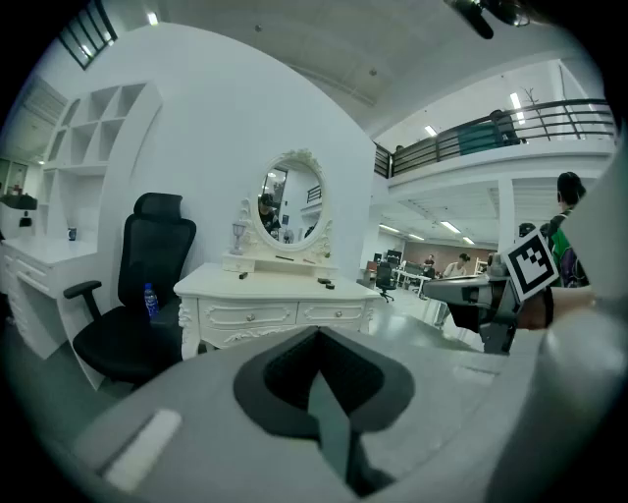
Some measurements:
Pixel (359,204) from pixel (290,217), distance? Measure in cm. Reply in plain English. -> Straight-line distance, pixel (359,204) to pixel (290,217): 59.8 cm.
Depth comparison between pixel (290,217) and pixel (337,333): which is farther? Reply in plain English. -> Between pixel (290,217) and pixel (337,333), the one lying at greater depth is pixel (290,217).
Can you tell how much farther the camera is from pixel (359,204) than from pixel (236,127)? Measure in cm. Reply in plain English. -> Pixel (359,204) sits deeper in the scene than pixel (236,127), by 42.2 cm.
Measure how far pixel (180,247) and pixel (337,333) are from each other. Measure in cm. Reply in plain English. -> The 3D distance between pixel (180,247) and pixel (337,333) comes to 97.6 cm.
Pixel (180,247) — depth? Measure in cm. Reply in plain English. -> The camera sees pixel (180,247) at a depth of 67.2 cm.
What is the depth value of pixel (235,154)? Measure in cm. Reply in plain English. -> Measured from the camera, pixel (235,154) is 80.6 cm away.
